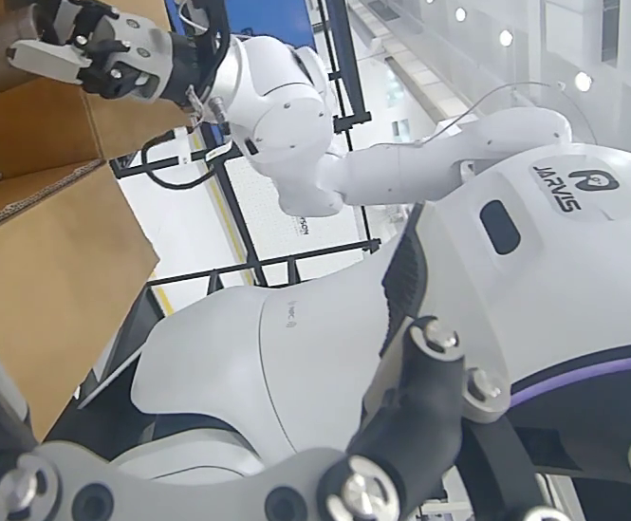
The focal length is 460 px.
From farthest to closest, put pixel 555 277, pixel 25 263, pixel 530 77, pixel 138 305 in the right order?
pixel 530 77 > pixel 138 305 > pixel 555 277 > pixel 25 263

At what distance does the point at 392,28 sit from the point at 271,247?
13.319ft

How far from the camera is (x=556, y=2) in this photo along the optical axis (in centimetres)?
438.4

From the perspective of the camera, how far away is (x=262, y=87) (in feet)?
1.29

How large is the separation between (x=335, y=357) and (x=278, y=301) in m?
0.10

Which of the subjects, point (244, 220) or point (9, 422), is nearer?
point (9, 422)

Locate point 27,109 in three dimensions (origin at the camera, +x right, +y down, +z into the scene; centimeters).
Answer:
(-28.8, -15.0, 39.5)

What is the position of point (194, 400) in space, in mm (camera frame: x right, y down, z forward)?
(-137, 163, 535)

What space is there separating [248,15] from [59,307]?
3140mm

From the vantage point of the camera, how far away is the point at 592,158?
0.45m

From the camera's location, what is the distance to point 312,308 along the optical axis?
538mm

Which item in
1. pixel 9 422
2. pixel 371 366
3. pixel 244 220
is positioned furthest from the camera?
pixel 244 220

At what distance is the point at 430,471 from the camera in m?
0.07

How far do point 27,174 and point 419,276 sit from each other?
1.504 ft

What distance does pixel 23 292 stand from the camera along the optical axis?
10.05 inches

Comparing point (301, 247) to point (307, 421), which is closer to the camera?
point (307, 421)

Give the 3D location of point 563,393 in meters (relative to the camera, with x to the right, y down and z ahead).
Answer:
(0.176, 0.094, 0.395)

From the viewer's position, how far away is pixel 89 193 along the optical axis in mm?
368

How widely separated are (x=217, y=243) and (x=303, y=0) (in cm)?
181.1

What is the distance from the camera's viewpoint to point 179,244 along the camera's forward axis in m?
2.67

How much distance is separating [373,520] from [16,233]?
0.930 ft

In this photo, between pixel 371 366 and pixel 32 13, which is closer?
pixel 32 13

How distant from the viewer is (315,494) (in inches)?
2.58
